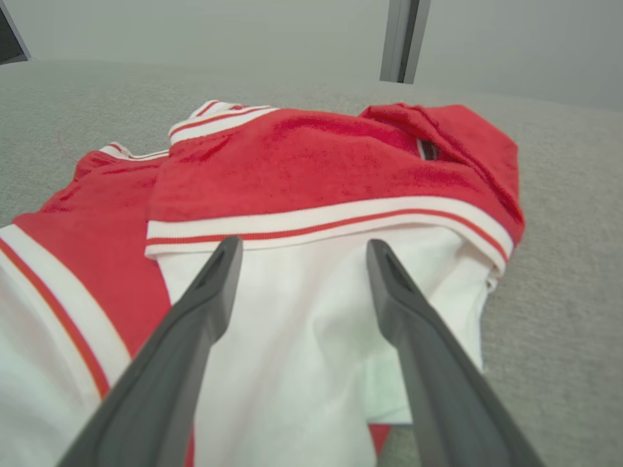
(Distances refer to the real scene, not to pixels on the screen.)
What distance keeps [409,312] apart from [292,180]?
0.101 meters

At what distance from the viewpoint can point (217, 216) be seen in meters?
0.150

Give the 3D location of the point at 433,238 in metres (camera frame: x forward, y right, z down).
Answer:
(0.124, 0.047, 0.002)

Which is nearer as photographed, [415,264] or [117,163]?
[415,264]

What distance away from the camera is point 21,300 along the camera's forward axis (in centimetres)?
11.4

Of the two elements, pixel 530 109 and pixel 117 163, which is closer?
pixel 117 163

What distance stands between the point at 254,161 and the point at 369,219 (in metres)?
0.072

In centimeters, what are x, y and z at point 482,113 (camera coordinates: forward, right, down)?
(26.8, 14.5, -10.2)

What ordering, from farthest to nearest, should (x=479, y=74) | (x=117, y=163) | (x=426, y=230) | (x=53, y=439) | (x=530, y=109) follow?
(x=479, y=74) > (x=530, y=109) > (x=117, y=163) > (x=426, y=230) > (x=53, y=439)

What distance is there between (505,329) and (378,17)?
1.910 feet

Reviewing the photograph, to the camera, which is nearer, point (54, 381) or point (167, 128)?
point (54, 381)

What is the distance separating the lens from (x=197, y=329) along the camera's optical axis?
0.241 feet

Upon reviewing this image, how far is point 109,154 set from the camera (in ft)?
0.649

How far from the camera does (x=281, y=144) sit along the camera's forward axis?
173 millimetres

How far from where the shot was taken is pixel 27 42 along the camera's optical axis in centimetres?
82.4

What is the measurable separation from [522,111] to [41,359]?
13.90 inches

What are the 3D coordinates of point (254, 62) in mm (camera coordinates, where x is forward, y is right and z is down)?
(657, -120, -358)

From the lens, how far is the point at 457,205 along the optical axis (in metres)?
0.130

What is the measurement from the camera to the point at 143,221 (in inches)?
6.08

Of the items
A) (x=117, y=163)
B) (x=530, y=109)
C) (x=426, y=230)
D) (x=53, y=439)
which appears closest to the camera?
(x=53, y=439)

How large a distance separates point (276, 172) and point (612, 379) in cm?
16.3

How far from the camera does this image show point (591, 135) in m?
0.243

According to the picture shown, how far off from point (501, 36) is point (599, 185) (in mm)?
443
